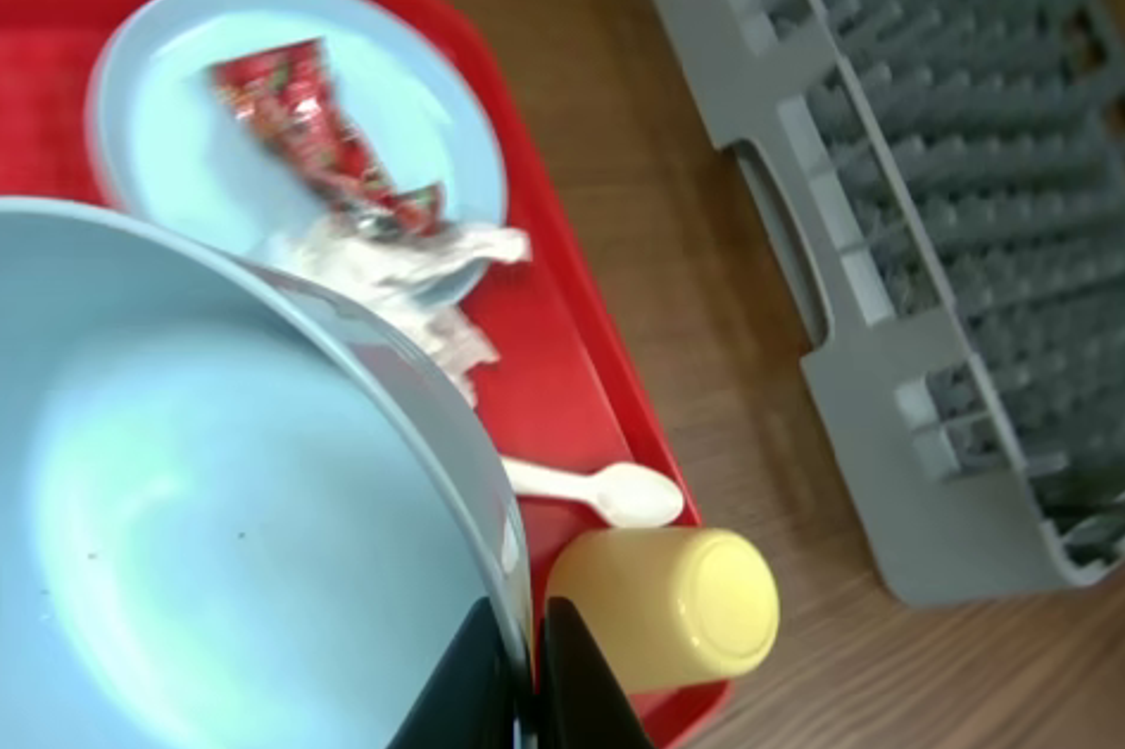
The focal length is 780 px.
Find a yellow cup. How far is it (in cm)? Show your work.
Location: (669, 588)
Edge pixels: (653, 530), (677, 685)
Span in the image = sqrt((677 - 653)**2 + (685 - 530)**2) = 157 px
True span ~ 6.1 cm
Distance = focal length * true span / span in the image = 780 * 6.1 / 157 = 30.3 cm
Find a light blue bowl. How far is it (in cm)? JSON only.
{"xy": [141, 514], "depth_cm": 14.2}
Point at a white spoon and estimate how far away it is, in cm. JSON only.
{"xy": [633, 495], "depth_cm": 38.2}
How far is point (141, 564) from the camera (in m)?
0.14
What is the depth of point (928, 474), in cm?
44.4
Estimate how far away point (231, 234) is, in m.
0.33
